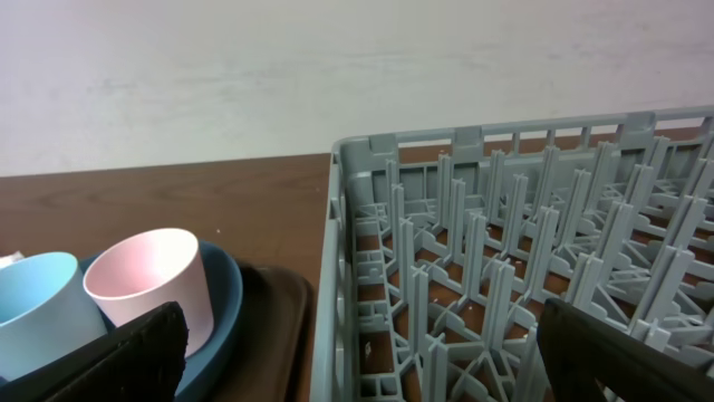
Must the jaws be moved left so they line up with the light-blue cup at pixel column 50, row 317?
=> yes
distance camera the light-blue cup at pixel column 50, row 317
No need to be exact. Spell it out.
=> two hundred thirty-one millimetres
